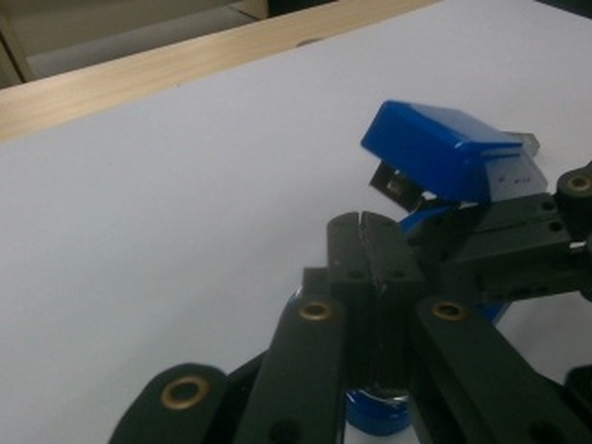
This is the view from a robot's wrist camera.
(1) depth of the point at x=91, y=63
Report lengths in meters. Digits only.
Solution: 1.287
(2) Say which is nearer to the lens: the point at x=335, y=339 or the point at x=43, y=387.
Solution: point at x=335, y=339
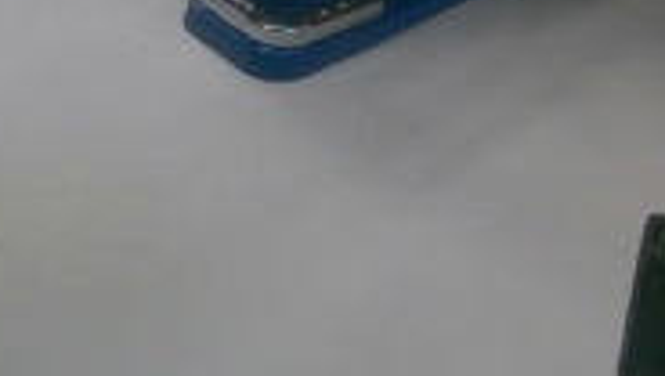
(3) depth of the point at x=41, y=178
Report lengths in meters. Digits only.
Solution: 0.210
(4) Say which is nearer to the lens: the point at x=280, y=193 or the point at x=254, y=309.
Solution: point at x=254, y=309
